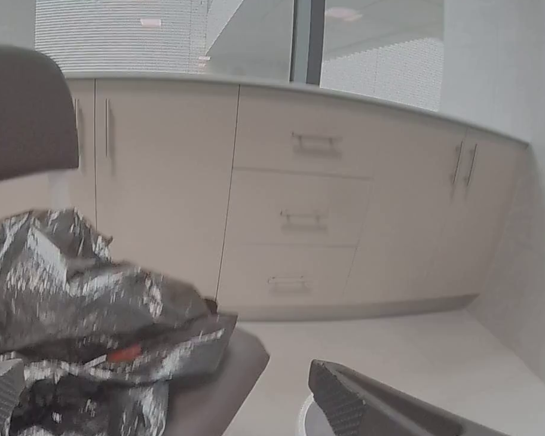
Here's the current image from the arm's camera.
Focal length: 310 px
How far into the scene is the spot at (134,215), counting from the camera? 80.0 centimeters
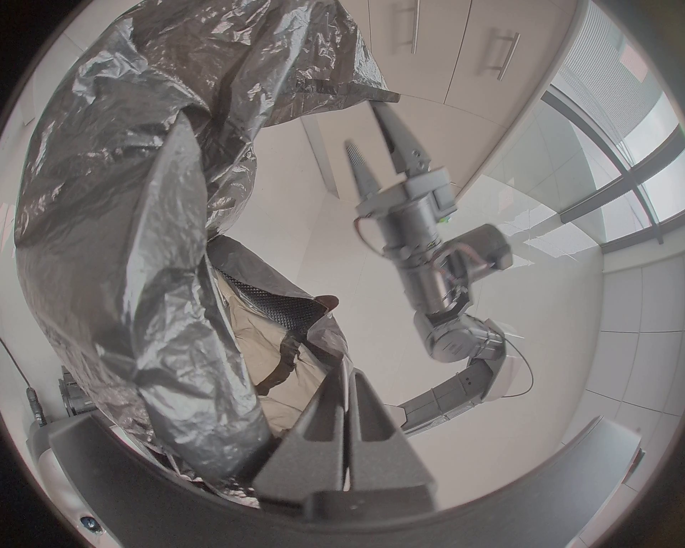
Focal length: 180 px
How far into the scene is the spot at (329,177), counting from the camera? 109.2 centimeters
